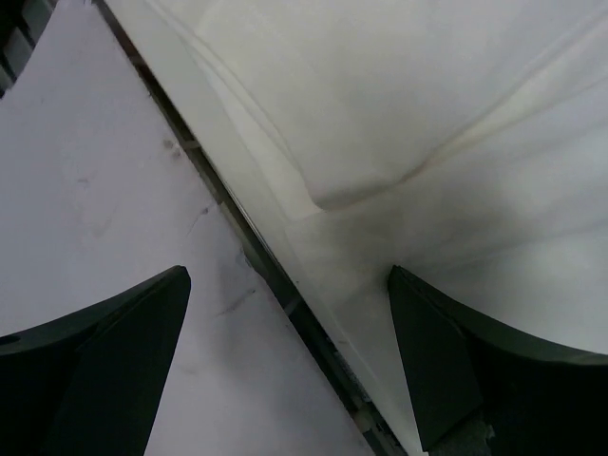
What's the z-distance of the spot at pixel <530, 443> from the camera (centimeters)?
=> Roughly 6.2 cm.
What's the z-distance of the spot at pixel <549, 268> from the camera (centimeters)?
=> Roughly 12.0 cm.
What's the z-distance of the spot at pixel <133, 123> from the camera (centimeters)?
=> Roughly 17.7 cm.
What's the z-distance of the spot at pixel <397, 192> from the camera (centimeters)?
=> Roughly 13.2 cm.
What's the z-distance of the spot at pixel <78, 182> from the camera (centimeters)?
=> Roughly 20.7 cm.
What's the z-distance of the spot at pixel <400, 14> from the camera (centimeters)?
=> Roughly 11.7 cm.
